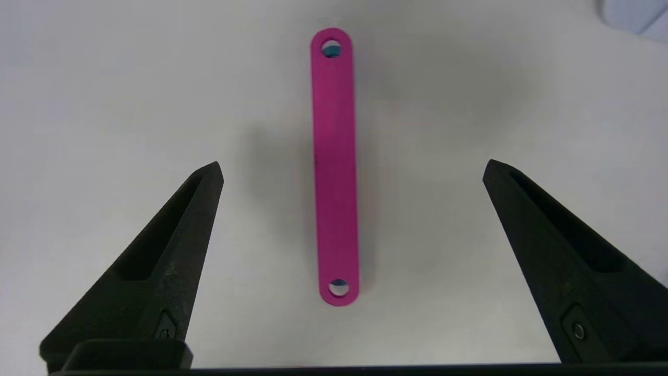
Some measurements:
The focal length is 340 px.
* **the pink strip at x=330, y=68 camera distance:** 0.155 m
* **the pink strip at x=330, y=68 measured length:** 0.131 m
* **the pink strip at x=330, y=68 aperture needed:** 0.019 m
